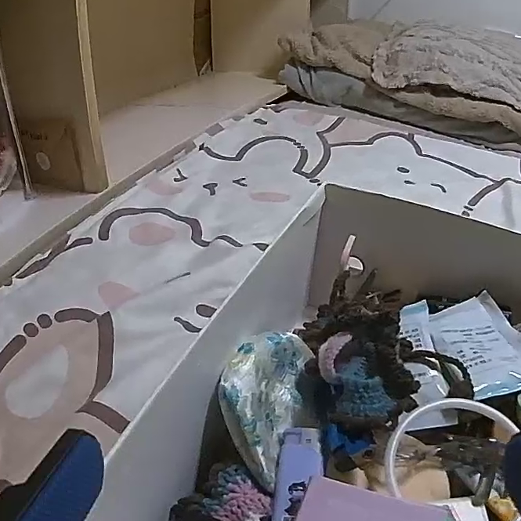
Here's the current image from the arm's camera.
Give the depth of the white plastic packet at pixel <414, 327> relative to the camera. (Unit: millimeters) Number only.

302

